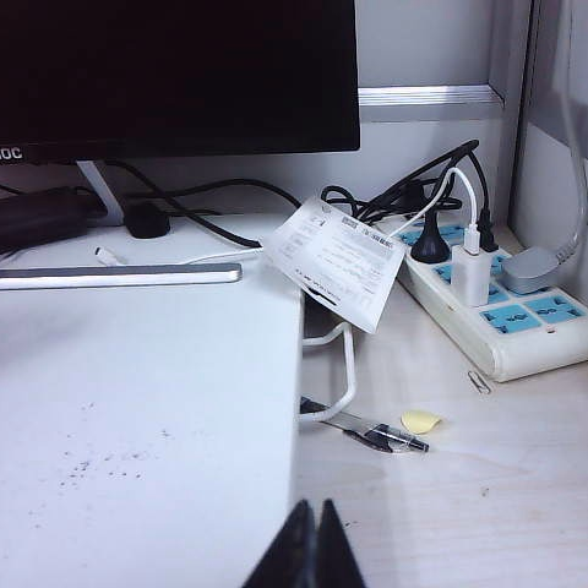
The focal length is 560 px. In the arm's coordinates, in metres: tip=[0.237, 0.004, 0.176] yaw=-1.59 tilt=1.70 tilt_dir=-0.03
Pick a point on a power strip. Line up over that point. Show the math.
Power strip: at (517, 336)
Going straight down, the gripper lands: below the picture
Offset right in the picture ≈ 0.107 m
Offset up in the picture ≈ 0.280 m
Picture right, in the arm's axes = (cos(yaw), sin(yaw)) = (cos(-1.59), sin(-1.59)) = (-0.019, -1.000)
Picture up, in the arm's axes = (-sin(yaw), cos(yaw)) = (1.000, -0.019)
Move = offset right * picture right + offset up * picture up = 0.107 * (-0.019, -1.000) + 0.280 * (1.000, -0.019) = (0.278, -0.112) m
New position = tip + move = (0.237, 0.004) + (0.278, -0.112) = (0.515, -0.108) m
Distance to move = sqrt(0.278^2 + (-0.112)^2) = 0.300 m
Lined up already (within 0.02 m)? 0.300 >= 0.02, so no
